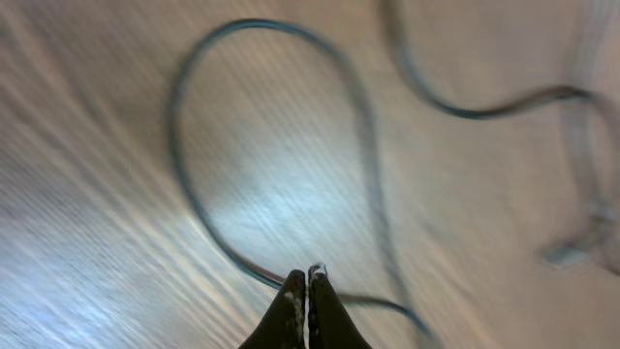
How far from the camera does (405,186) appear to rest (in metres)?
0.216

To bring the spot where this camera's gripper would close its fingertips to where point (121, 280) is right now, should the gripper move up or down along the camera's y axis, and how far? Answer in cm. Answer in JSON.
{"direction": "down", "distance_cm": 2.3}

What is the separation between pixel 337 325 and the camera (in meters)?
0.062

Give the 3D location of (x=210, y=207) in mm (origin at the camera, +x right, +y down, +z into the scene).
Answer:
(-56, 18, 177)

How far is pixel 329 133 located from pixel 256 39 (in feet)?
0.218

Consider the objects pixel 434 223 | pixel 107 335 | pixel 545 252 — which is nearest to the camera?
pixel 107 335

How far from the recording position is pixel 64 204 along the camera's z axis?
153mm

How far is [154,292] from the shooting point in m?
0.175

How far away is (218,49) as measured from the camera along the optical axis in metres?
0.162

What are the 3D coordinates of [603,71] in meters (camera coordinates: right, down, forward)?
(0.240, -0.086, 0.257)

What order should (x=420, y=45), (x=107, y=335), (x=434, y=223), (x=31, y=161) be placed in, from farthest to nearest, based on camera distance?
(x=434, y=223) > (x=420, y=45) > (x=107, y=335) > (x=31, y=161)

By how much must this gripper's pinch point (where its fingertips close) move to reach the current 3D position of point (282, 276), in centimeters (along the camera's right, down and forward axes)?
(-1.7, 3.1, 10.4)

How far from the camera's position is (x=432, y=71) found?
0.673 ft

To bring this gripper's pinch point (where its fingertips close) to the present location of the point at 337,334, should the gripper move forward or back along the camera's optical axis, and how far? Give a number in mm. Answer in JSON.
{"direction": "back", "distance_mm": 37}

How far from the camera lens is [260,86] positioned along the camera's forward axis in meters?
0.172

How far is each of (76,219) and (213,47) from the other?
11.1cm

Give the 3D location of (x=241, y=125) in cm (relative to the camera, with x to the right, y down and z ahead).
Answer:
(-3.8, -2.7, 17.3)

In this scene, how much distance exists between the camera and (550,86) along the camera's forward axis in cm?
24.2

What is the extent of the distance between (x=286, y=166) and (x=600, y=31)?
27.3 cm

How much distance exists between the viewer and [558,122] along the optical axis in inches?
9.95

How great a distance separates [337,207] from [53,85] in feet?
0.525

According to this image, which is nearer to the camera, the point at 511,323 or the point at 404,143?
the point at 404,143

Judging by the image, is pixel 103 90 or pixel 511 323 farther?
pixel 511 323

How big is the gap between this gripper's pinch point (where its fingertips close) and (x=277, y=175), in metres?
0.098

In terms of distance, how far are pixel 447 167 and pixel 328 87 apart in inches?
4.18

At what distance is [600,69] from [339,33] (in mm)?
233

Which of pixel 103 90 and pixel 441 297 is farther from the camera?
pixel 441 297
